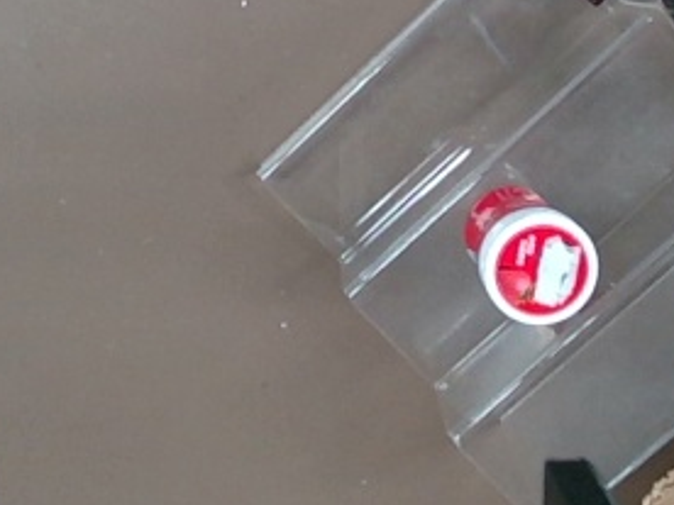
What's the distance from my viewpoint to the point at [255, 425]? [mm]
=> That's 645 mm.
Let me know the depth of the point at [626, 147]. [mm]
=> Around 594 mm.
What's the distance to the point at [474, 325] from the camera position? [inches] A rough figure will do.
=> Around 24 in.
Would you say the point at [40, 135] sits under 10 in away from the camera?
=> nope
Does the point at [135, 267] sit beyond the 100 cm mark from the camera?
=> nope
